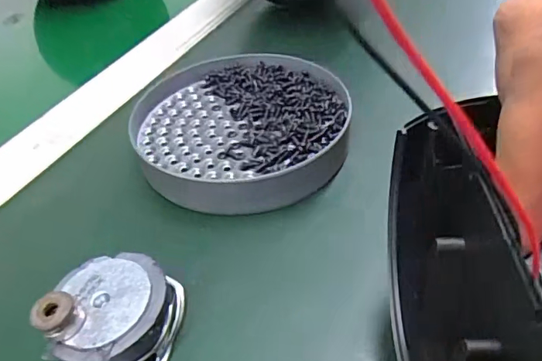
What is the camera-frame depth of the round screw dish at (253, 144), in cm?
24.8
